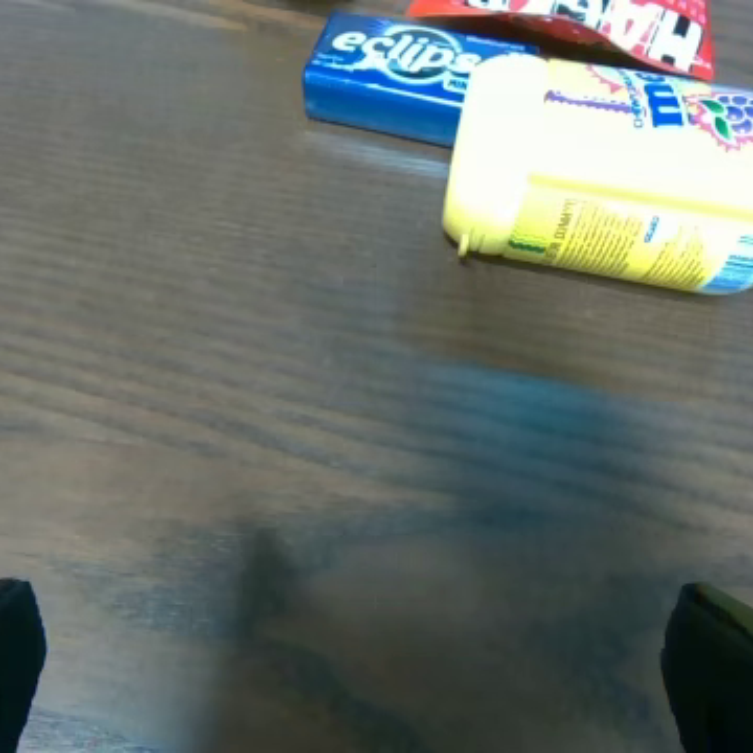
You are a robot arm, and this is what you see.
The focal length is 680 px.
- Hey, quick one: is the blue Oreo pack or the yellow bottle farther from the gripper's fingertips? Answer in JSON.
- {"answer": "blue Oreo pack"}
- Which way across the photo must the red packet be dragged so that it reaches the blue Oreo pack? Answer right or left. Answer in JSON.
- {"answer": "left"}
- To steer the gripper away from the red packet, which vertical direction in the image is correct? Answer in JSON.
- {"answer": "down"}
